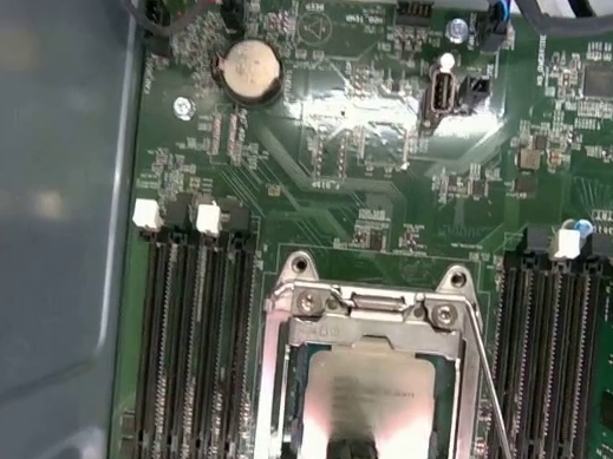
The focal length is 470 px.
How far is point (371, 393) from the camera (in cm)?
15.7
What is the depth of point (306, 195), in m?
0.17
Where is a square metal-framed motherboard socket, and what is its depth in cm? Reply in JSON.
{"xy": [365, 362], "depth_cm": 15.7}
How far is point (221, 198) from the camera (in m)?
0.17
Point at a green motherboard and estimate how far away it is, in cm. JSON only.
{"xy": [333, 170], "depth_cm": 16.6}
